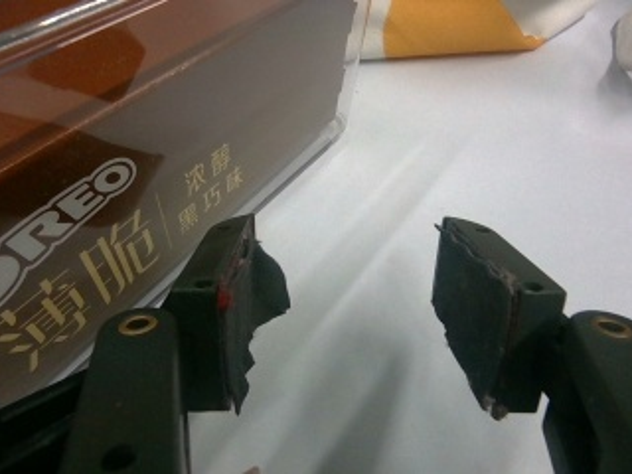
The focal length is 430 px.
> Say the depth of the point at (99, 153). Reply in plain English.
Approximately 0.077 m.
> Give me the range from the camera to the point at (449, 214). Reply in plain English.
0.153 m or so.
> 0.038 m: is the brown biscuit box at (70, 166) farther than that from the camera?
Yes
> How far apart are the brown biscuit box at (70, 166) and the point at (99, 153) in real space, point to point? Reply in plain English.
Estimated: 0.006 m.
